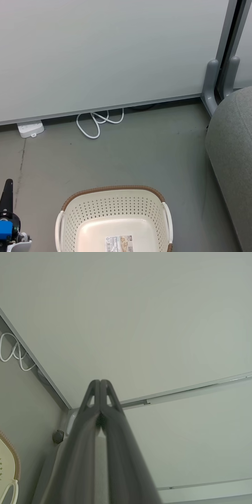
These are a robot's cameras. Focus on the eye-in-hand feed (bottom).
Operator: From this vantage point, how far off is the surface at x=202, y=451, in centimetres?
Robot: 126.9 cm
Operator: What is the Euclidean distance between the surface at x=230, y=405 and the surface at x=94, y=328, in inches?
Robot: 32.5 in
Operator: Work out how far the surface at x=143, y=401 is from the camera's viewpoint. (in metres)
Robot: 0.956 m
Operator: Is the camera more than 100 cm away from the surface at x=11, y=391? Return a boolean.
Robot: false
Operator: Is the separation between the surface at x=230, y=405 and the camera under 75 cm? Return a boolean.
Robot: false
